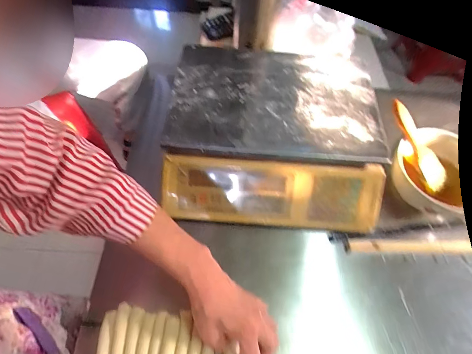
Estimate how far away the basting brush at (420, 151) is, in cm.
48.8
